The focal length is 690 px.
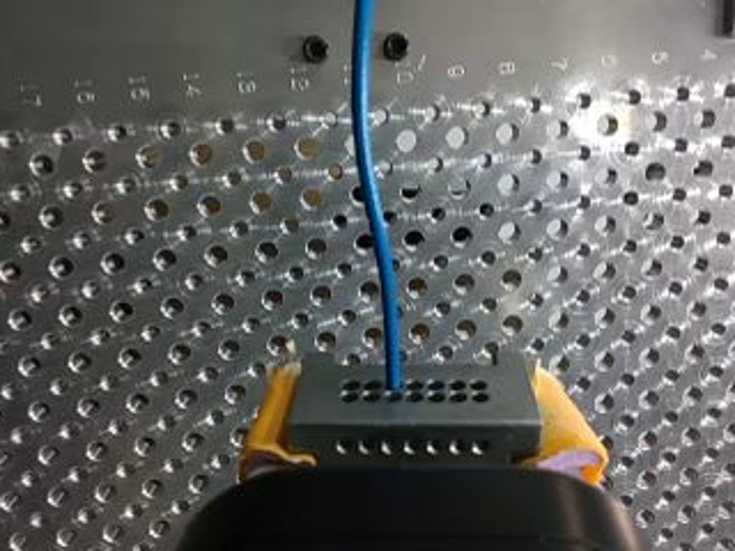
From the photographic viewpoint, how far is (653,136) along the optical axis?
276 millimetres

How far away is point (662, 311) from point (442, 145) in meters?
0.12

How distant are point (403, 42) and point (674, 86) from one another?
0.11 meters

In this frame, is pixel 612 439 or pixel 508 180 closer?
pixel 508 180

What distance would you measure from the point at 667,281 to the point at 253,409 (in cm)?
18.5

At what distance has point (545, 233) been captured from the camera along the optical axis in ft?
0.93

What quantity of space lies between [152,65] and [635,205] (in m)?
0.20

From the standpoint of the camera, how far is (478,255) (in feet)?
0.94

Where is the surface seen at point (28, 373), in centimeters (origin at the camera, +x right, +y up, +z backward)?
(-13.9, -4.0, -29.3)

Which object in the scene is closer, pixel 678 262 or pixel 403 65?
pixel 403 65

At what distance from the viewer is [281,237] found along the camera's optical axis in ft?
0.92

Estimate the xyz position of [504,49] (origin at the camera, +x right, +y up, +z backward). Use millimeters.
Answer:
(53, 87, -267)

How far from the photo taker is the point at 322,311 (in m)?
0.29

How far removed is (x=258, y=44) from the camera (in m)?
0.27

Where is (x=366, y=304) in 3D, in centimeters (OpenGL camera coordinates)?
(0.0, -1.2, -28.9)

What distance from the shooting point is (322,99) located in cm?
27.0

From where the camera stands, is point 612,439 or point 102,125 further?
point 612,439

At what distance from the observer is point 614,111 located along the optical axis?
10.75 inches

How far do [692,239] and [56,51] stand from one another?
26.0 cm

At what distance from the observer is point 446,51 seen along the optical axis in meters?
0.27

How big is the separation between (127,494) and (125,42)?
0.19m
